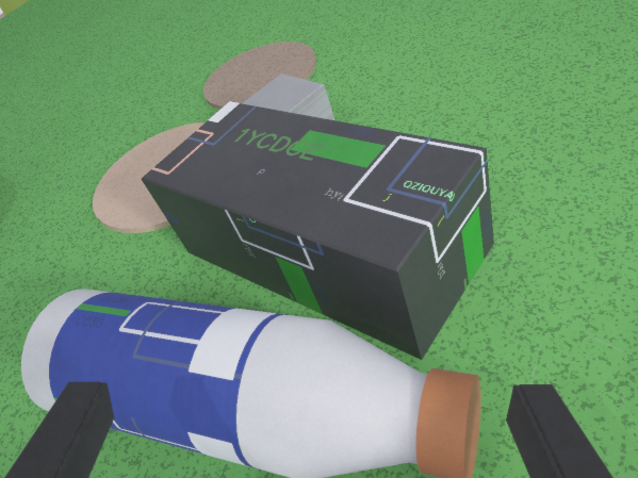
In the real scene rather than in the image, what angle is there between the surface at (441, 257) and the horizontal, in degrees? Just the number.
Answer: 90
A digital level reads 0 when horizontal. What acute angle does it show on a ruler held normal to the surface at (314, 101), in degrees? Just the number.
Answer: 0
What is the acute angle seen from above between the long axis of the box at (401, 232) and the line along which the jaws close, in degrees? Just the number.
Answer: 37
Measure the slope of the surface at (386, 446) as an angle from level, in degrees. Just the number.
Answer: 66
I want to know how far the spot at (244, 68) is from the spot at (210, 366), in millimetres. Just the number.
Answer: 303
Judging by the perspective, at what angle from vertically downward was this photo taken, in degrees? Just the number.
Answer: 47
